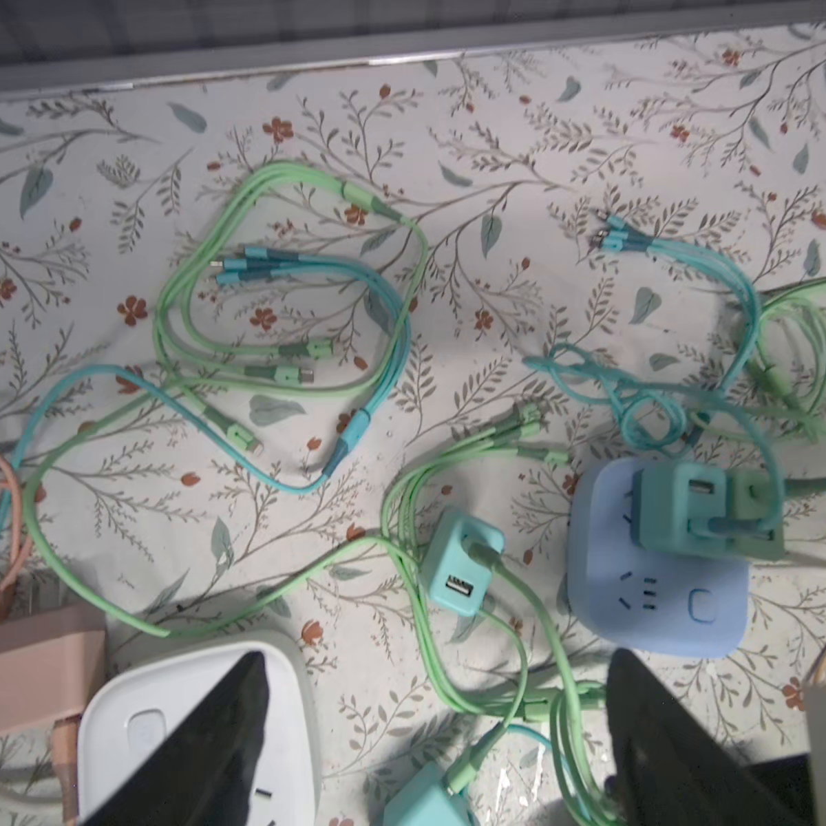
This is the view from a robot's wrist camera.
Which thirds line could the teal plug at pixel (704,511) reach without crossing the centre of the frame: left or right?
=> Right
Suppose a tracker confused the two and placed the teal plug at pixel (704,511) at the white socket at pixel (133,714)'s location. In the image, is its error toward the left or right?
=> Left
Which sideways error, right or left from the camera's view, does the white socket at pixel (133,714) have when the gripper is the reference?
=> Left
